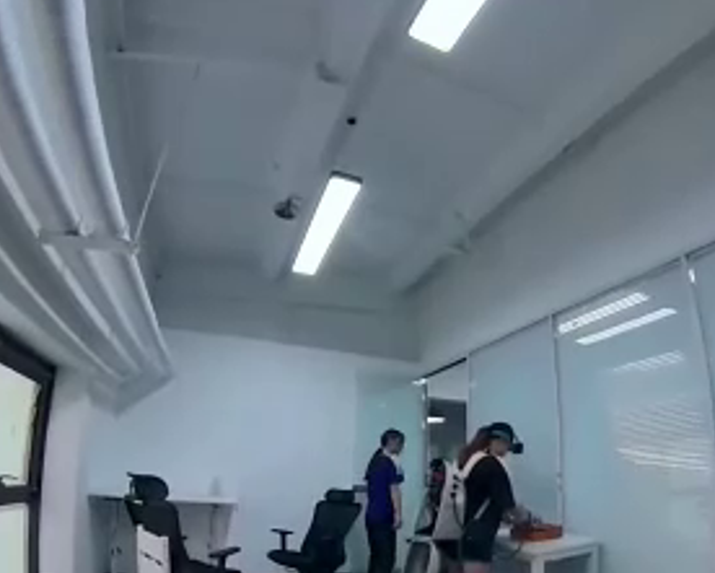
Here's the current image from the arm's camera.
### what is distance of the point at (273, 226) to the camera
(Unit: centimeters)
377.3 cm.

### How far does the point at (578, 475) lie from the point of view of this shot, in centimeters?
217.2 cm.

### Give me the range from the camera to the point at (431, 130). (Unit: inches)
111.5 in.

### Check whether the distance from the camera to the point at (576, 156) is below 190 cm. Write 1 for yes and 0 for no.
0

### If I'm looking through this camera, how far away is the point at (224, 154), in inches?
116.1 in.

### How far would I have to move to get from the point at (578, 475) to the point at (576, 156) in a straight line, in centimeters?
251.4 cm.

